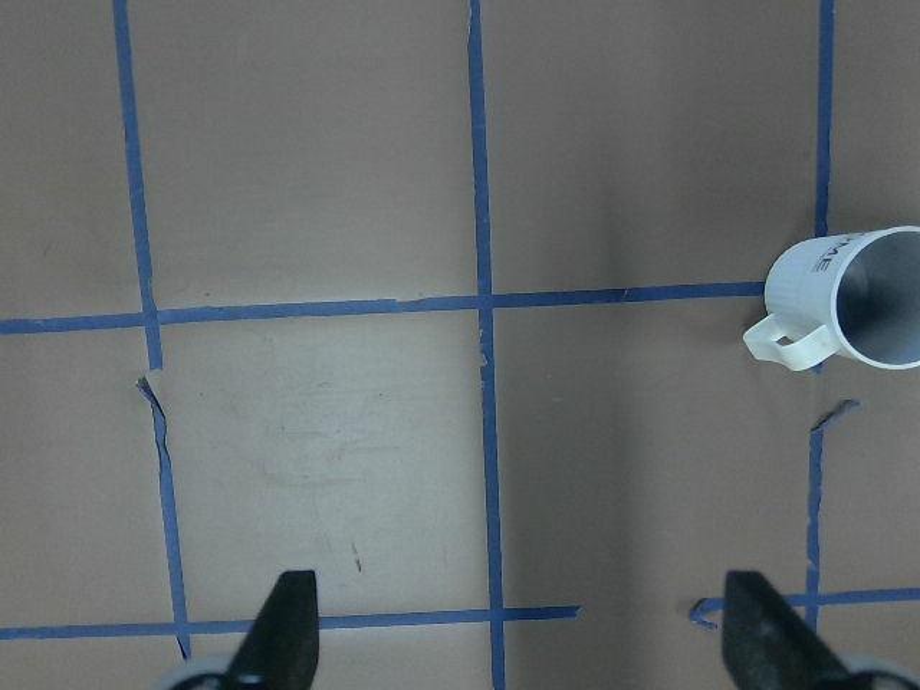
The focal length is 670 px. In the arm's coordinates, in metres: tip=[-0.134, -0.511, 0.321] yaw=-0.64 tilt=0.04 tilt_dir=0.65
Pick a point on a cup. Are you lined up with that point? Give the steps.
Cup: pixel (850, 295)
Going straight down, the gripper lands at: (480, 392)
Offset right in the image ≈ 0.265 m
Offset up in the image ≈ 0.063 m
Image right, in the arm's axes = (cos(yaw), sin(yaw)) = (cos(-0.64), sin(-0.64)) = (0.802, -0.597)
Image up, in the arm's axes = (-sin(yaw), cos(yaw)) = (0.597, 0.802)
Move = offset right * image right + offset up * image up = 0.265 * (0.802, -0.597) + 0.063 * (0.597, 0.802) = (0.250, -0.108) m
Goal = tip + move = (-0.134, -0.511) + (0.250, -0.108) = (0.116, -0.619) m
Distance to move = sqrt(0.250^2 + (-0.108)^2) = 0.272 m
Lined up (within 0.02 m)? 0.272 >= 0.02, so no
